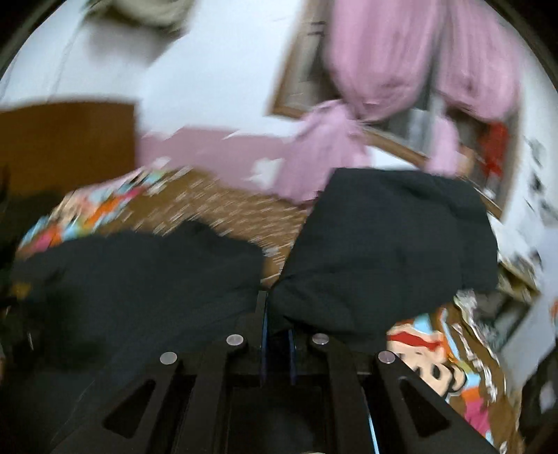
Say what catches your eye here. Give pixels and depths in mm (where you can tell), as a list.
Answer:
- garment (140, 279): 340 mm
- brown wooden panel (66, 147)

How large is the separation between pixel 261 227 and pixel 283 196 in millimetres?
357

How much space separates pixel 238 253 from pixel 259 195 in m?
0.648

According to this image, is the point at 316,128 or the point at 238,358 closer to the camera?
the point at 238,358

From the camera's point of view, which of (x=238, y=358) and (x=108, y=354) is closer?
(x=238, y=358)

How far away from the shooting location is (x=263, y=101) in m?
0.940

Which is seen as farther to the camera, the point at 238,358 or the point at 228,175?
the point at 228,175

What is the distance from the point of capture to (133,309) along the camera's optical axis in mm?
289

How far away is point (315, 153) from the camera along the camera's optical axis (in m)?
0.937

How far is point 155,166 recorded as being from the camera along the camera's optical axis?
115.9 centimetres

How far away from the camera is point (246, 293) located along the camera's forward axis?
1.323 feet

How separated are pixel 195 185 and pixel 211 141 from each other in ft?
1.317

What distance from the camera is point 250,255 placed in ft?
1.419

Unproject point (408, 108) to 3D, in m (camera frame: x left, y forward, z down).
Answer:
(-0.761, 0.877, -0.774)

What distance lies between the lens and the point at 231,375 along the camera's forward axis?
0.061 m

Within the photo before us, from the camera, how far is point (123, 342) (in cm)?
23.1

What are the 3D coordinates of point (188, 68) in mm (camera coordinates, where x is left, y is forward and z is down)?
(520, 870, -1025)

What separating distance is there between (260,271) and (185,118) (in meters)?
1.102
